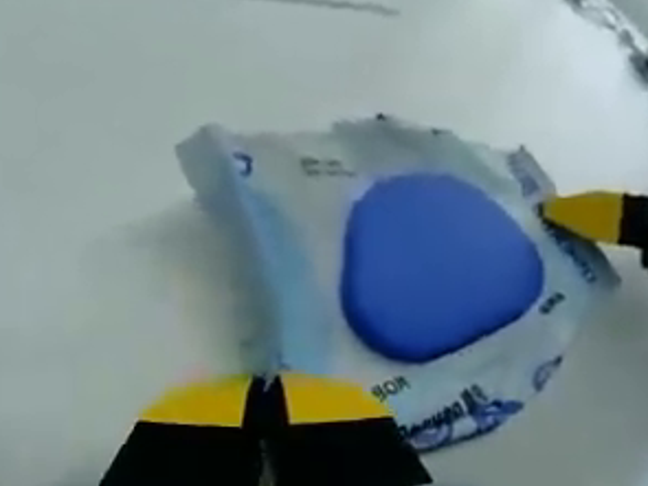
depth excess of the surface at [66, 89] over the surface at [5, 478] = 6.8 cm.
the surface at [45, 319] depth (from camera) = 11.4 cm.
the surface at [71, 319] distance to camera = 11.8 cm.
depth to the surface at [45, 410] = 10.3 cm.
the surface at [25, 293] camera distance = 11.5 cm.
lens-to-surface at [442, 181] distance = 20.0 cm.
